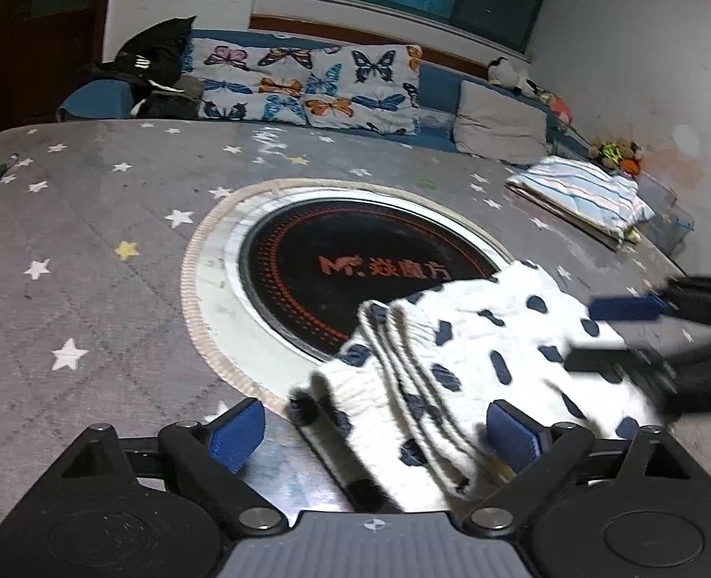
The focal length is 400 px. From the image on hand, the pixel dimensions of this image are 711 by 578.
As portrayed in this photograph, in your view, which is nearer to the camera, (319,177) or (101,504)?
(101,504)

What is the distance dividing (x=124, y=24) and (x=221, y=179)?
6.476 ft

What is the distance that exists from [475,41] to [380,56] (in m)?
1.180

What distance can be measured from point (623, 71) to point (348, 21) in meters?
1.755

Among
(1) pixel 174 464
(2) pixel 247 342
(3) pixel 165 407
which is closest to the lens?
(1) pixel 174 464

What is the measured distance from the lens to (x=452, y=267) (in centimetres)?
35.5

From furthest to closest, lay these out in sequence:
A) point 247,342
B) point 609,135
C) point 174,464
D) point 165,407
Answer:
point 609,135, point 247,342, point 165,407, point 174,464

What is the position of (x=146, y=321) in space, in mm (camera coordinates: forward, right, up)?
(221, -129, -19)

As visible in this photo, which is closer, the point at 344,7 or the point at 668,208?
the point at 668,208

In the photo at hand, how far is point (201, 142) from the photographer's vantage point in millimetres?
458

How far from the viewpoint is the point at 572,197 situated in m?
0.542

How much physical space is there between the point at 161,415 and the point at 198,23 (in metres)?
2.125

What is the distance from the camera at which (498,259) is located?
0.392 metres

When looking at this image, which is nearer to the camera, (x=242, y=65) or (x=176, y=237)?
(x=176, y=237)

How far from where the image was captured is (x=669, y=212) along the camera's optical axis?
145.0 centimetres

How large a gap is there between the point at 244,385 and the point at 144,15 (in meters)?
2.187

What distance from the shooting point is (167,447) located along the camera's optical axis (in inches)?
3.20

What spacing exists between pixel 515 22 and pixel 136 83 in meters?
2.771

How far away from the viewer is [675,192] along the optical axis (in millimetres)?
1543

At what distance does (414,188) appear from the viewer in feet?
1.550

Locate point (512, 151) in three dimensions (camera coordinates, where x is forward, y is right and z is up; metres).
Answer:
(1.976, 0.849, 0.760)

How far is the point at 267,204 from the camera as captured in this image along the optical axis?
1.205 ft

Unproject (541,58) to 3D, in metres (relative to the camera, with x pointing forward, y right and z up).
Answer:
(2.458, 1.399, 1.800)
